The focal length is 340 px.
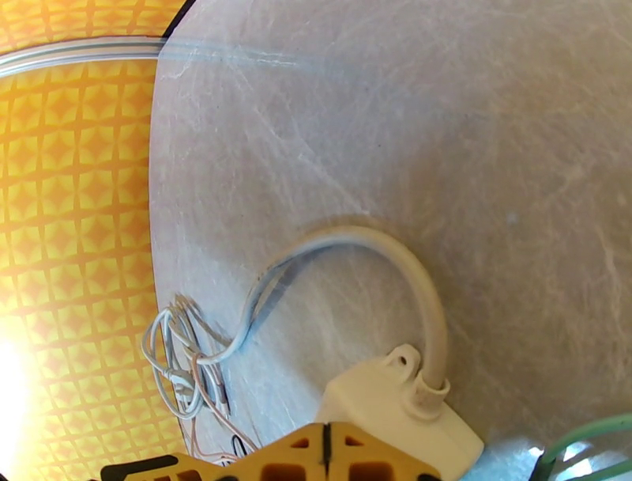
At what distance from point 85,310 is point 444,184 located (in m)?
0.591

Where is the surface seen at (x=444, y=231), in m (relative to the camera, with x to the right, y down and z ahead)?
(0.035, -0.008, 0.097)

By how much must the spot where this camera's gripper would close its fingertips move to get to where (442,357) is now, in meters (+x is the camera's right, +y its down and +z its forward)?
(0.031, -0.020, 0.001)

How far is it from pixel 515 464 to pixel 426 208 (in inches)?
3.70

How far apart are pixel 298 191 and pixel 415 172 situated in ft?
0.211

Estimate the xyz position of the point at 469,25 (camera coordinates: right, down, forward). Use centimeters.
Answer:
(4.3, -7.0, 7.4)

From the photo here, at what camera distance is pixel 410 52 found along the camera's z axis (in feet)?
0.301

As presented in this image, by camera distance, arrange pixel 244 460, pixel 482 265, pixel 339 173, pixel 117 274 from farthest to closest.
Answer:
pixel 117 274
pixel 339 173
pixel 482 265
pixel 244 460

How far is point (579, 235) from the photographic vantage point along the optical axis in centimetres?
6.5

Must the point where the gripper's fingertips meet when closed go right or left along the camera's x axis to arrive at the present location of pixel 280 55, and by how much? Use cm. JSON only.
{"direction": "left", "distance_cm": 2.7}

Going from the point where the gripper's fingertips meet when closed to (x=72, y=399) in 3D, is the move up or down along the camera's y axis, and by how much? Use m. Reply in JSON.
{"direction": "down", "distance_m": 0.229}

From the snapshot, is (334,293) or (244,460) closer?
(244,460)

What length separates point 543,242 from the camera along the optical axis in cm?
7.3

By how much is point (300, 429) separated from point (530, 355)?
6.8 cm

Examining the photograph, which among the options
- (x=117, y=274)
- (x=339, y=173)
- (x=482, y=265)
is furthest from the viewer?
(x=117, y=274)

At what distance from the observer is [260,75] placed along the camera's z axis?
0.162 m

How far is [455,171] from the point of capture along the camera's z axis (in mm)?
91

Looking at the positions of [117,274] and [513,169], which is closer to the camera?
[513,169]

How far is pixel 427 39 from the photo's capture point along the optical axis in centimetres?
8.6

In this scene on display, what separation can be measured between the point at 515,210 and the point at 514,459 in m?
0.082

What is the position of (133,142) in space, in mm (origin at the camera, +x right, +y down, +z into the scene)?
(-317, -189, 445)

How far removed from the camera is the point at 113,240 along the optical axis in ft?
1.524

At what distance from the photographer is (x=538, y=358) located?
0.077 meters

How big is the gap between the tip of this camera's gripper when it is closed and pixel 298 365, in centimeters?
8.6

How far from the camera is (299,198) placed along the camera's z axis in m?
0.151

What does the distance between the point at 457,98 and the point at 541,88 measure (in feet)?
0.091
